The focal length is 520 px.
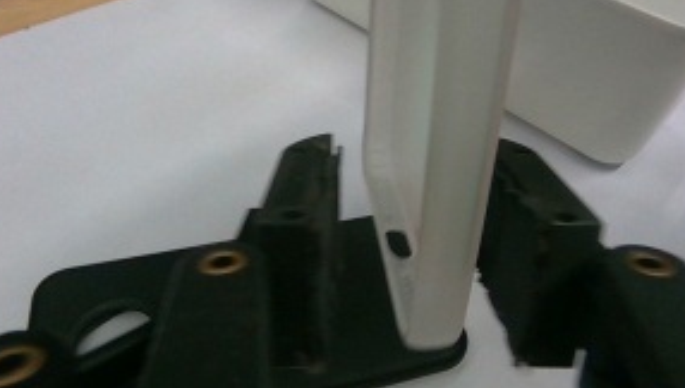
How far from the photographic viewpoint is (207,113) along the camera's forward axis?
304 millimetres

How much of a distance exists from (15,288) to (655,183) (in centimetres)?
32.3

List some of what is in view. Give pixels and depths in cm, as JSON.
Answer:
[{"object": "frosted translucent phone case", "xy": [441, 101], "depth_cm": 6.8}]

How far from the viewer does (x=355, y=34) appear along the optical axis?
371 mm

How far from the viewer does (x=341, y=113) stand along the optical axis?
1.022ft

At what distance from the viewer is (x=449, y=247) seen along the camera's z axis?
0.08m

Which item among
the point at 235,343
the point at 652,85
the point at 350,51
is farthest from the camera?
the point at 350,51

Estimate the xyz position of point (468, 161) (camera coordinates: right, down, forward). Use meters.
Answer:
(0.018, -0.005, 0.072)

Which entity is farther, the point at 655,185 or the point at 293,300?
the point at 655,185

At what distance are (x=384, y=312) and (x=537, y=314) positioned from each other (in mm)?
137

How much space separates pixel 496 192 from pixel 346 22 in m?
0.32

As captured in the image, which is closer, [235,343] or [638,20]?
[235,343]

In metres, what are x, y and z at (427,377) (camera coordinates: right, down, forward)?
(0.033, 0.071, 0.207)

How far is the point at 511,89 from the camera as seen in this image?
0.30m

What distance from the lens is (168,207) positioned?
0.26 metres

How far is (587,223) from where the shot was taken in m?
0.07

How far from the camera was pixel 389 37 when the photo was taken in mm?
157
